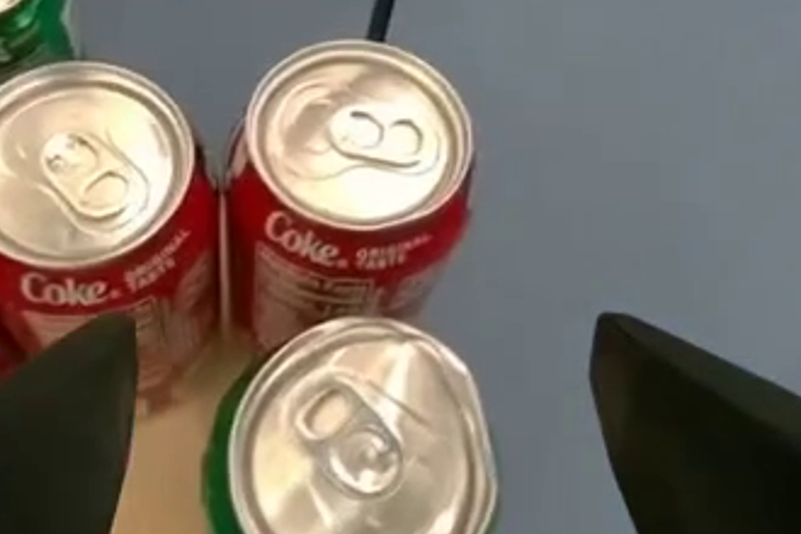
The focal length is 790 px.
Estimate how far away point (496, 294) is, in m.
0.354
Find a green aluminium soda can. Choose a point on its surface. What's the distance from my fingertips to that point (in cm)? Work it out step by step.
Where the fingertips would meet: at (381, 351), depth ~ 10.9 cm
Green aluminium soda can: at (348, 481), depth ~ 14.9 cm
Ahead = object depth - fingertip depth = 14.9 - 10.9 = 4.0 cm
Right of the fingertips ~ -0.2 cm
Down from the fingertips ~ 3.2 cm
Distance = sqrt(ahead**2 + right**2 + down**2) = sqrt(4.0**2 + (-0.2)**2 + 3.2**2) = 5.1 cm
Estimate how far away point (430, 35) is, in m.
0.419
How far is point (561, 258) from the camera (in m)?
0.366
